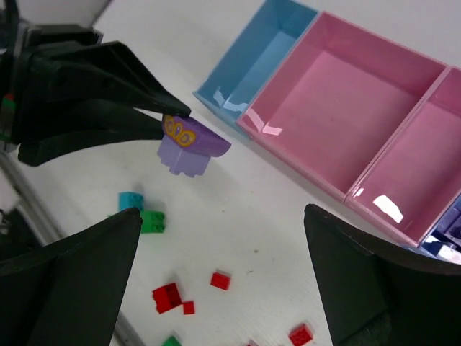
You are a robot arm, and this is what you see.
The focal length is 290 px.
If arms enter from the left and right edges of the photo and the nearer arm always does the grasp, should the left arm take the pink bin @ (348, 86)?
no
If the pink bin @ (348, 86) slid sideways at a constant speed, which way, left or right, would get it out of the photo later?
left
